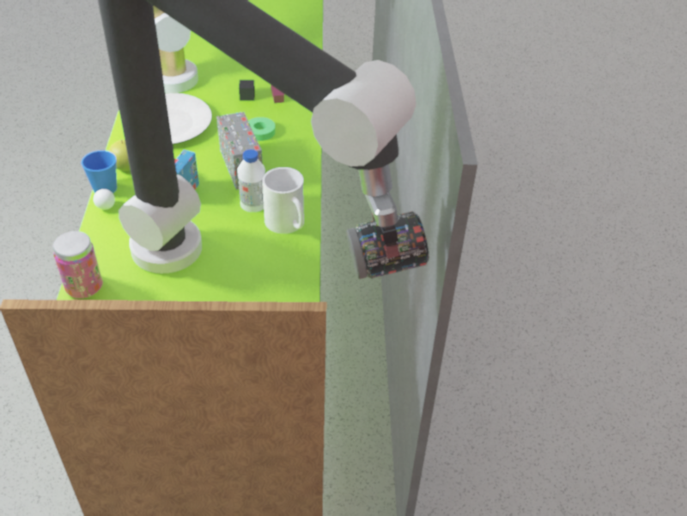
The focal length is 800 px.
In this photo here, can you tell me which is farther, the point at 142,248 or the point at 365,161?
the point at 142,248

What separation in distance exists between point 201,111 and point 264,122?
164 millimetres

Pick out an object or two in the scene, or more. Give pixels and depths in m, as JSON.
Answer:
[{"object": "jar", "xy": [77, 264], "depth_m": 1.465}, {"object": "ball", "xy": [104, 199], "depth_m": 1.686}, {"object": "cup", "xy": [100, 170], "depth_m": 1.687}, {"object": "mug", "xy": [283, 204], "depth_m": 1.621}]

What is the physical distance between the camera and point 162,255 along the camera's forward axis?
5.153ft

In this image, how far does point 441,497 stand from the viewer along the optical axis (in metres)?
2.003

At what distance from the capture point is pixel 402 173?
1911mm

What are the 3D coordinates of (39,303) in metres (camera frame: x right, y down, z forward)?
(-0.491, 0.073, 1.293)

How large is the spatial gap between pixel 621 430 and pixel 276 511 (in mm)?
986

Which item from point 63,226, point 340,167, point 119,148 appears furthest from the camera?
point 340,167

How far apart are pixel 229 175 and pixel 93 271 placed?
431 mm

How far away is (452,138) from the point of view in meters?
1.187

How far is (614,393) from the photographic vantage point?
7.372 feet

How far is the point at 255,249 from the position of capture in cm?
164.0

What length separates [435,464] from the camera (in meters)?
2.069

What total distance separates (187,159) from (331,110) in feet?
2.245

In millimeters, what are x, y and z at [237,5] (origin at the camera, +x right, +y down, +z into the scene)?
(-150, -357, 1135)

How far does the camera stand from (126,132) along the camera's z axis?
139.2 centimetres

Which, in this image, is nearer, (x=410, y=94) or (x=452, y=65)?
(x=410, y=94)
